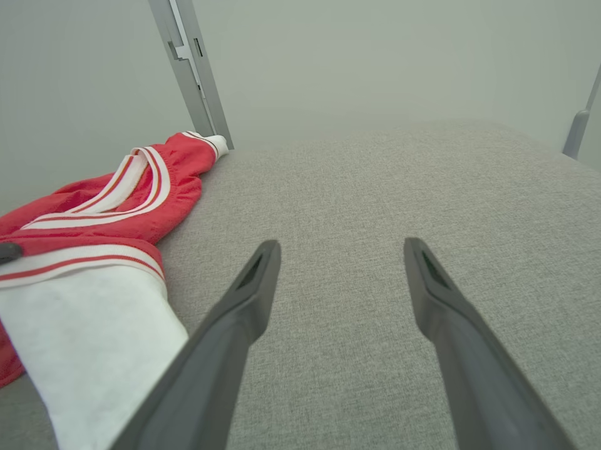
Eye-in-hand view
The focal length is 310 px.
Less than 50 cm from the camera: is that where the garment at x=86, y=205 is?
yes
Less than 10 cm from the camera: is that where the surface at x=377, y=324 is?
no
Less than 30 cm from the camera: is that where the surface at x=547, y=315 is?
yes
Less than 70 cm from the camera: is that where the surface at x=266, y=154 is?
yes
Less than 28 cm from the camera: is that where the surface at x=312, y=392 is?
yes
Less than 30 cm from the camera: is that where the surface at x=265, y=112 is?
no
